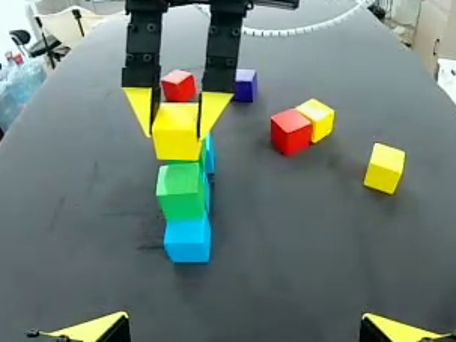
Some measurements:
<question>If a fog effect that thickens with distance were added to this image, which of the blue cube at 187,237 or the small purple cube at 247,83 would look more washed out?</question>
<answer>The small purple cube.</answer>
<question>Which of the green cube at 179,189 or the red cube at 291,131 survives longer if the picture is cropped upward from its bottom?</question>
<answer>The red cube.</answer>
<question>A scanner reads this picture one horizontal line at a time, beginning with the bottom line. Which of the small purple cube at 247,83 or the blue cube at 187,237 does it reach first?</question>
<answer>The blue cube.</answer>
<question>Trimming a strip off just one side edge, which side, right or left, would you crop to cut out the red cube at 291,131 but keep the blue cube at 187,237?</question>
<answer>Right.</answer>
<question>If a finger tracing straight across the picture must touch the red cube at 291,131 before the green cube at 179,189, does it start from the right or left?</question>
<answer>Right.</answer>
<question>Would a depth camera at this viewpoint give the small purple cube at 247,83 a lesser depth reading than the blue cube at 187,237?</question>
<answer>No.</answer>
